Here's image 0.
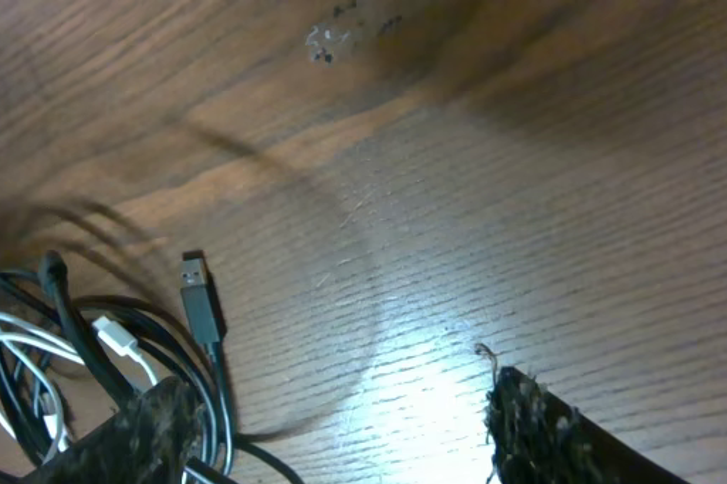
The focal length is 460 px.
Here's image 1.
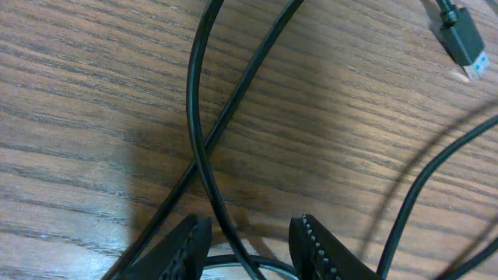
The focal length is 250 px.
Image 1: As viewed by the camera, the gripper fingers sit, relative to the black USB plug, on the left.
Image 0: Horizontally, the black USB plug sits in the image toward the left.
